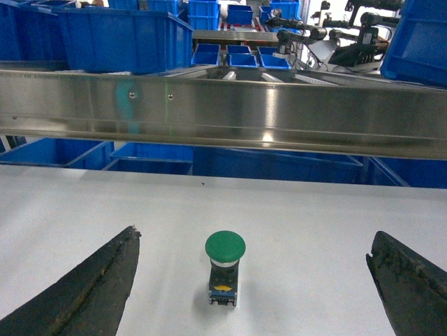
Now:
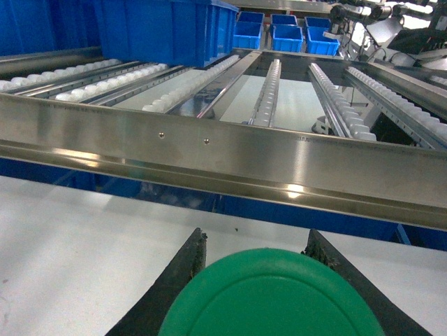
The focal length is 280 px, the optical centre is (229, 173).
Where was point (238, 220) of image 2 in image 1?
[205, 178]
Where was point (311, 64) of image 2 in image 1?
[263, 74]
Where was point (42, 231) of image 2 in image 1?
[22, 198]
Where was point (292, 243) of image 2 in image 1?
[251, 189]
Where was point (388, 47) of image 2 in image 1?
[329, 62]
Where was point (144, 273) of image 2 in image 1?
[122, 217]
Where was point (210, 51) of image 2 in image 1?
[170, 60]
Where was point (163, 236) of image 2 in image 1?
[138, 192]
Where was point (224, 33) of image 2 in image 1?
[182, 49]
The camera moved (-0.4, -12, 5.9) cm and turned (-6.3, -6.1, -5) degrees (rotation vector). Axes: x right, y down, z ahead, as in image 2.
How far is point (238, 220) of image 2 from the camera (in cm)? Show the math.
In image 1: (205, 178)
Lens distortion: small
With the camera's turn undone = (205, 178) rotated by (6.3, 6.1, 5) degrees = (236, 146)
Disparity in y = 146 - 220 = -74 px
Pixels from centre = 146 - 173 = -27 px
Depth = (focal length × move down - pixels from centre × move ahead) / disparity = (280 × (-12) - (-27) × 5.9) / (-74) = (-3360 - (-159.3)) / (-74) = -3200.7 / (-74) = 43.3 cm
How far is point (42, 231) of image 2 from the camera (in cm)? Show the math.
In image 1: (22, 198)
Lens distortion: small
With the camera's turn undone = (22, 198) rotated by (6.3, 6.1, 5) degrees = (65, 151)
Disparity in y = 151 - 231 = -80 px
Pixels from centre = 151 - 173 = -22 px
Depth = (focal length × move down - pixels from centre × move ahead) / disparity = (280 × (-12) - (-22) × 5.9) / (-80) = (-3360 - (-129.8)) / (-80) = -3230.2 / (-80) = 40.4 cm
